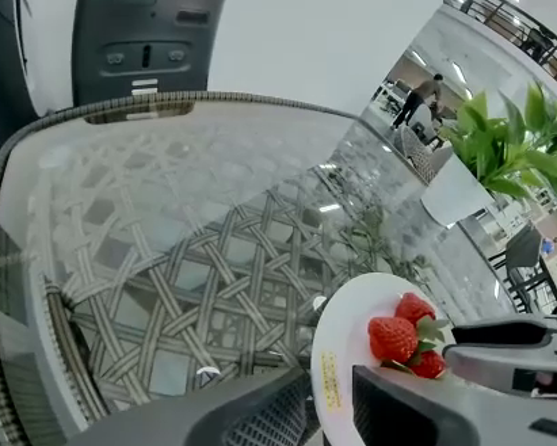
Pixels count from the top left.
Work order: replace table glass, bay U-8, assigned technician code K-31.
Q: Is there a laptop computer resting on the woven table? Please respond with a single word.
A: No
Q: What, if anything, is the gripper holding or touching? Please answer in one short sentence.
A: The gripper appears to be at the edge of a white plate.
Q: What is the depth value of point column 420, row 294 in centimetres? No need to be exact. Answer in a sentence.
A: From where the picture was taken, point column 420, row 294 is about 14 centimeters away.
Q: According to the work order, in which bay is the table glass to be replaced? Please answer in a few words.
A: Bay U-8
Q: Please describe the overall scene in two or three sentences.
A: The view looks down on a glass-topped table with a woven lattice beneath the glass, where red fruit rests on a white dish near dark gripper parts. A leafy green plant in a white container stands toward the right. In the background, a person is leaning over in a bright, spacious interior with chairs.
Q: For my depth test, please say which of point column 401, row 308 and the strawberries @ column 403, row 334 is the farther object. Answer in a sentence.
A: Comparing point column 401, row 308 with the strawberries @ column 403, row 334, the object at greater depth is point column 401, row 308.
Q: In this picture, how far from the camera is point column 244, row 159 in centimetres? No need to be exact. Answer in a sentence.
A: Measured from the camera, point column 244, row 159 is 22 centimeters away.
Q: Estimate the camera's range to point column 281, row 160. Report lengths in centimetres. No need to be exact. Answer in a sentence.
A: The distance between the lens and point column 281, row 160 is 24 centimeters.
